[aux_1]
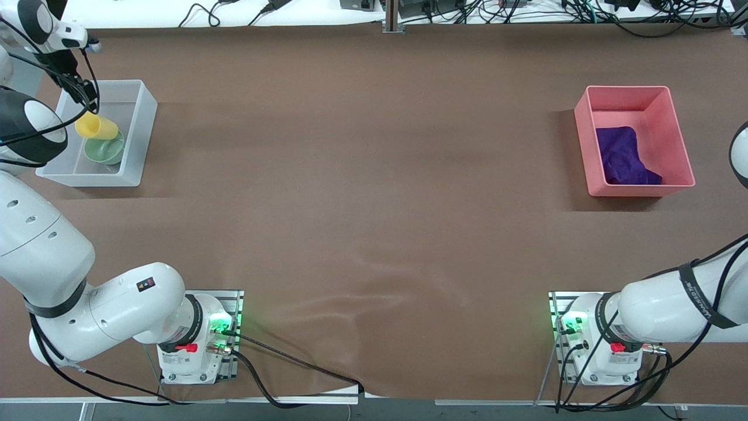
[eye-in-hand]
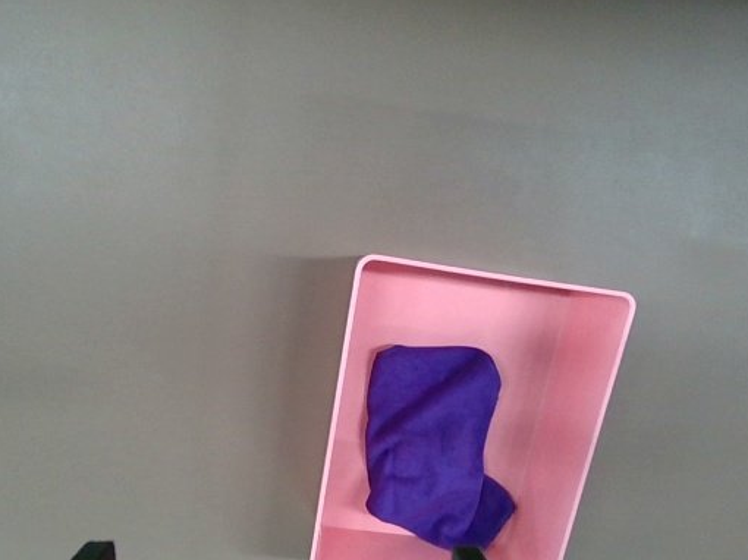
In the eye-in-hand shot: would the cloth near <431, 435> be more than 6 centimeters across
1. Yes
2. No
1. Yes
